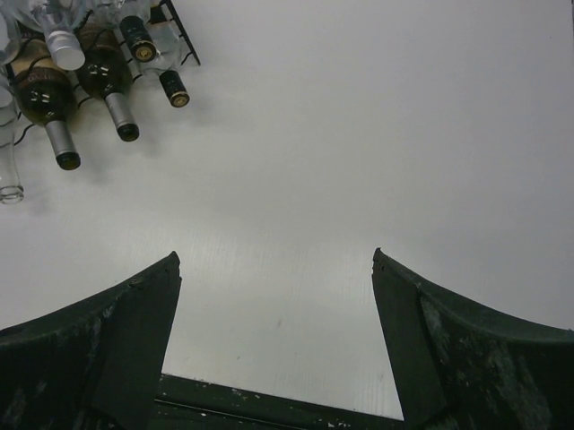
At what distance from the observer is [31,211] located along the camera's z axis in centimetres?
51.6

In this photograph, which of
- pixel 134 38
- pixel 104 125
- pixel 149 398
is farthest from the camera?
pixel 104 125

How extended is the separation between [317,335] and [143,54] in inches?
15.76

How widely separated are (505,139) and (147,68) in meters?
0.54

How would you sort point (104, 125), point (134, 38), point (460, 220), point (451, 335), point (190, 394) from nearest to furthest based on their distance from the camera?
point (451, 335) → point (134, 38) → point (190, 394) → point (460, 220) → point (104, 125)

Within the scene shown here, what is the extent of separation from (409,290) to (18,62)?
2.003 feet

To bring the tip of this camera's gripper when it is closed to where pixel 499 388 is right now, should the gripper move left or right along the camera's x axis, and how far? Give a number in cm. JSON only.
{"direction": "right", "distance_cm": 4.3}

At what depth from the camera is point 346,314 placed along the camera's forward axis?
454 mm

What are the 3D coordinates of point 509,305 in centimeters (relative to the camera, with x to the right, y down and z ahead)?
(28.1, 11.4, 44.5)

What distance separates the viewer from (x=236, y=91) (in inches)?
21.80

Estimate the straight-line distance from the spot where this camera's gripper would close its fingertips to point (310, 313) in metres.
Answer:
0.33

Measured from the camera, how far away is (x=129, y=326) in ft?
0.33

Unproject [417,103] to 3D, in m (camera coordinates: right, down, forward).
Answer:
(0.194, -0.172, 0.532)

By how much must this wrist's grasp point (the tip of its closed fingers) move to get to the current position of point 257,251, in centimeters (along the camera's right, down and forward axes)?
(-3.7, 2.7, 33.4)

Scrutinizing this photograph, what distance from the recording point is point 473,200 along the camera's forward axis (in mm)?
486

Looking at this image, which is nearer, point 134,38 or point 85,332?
point 85,332

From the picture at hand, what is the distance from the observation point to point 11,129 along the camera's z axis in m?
0.55

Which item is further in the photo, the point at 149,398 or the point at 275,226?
the point at 275,226

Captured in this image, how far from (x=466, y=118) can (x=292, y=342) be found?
409 millimetres

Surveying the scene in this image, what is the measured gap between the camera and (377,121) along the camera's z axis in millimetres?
526

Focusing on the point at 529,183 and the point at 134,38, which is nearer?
the point at 134,38

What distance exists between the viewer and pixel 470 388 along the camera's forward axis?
70 millimetres

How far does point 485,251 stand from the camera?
465 millimetres

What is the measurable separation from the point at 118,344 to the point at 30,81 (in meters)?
0.54

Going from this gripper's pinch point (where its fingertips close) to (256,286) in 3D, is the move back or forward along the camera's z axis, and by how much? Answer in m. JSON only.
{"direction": "forward", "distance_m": 0.321}

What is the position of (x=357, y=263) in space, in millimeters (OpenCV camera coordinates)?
(91, 63, 470)

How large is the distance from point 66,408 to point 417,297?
0.288 ft
